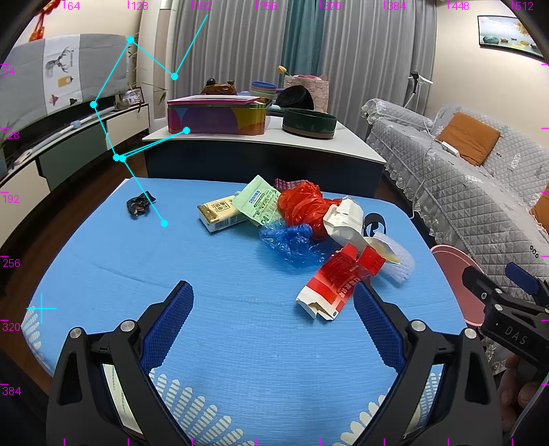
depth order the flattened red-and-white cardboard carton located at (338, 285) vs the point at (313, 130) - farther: the point at (313, 130)
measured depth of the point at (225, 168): 46 cm
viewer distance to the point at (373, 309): 8 cm
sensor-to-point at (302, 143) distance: 44 cm
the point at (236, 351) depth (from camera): 19 cm
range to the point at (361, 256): 23 cm
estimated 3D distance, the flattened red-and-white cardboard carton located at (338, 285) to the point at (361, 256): 5 cm
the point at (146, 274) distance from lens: 25 cm
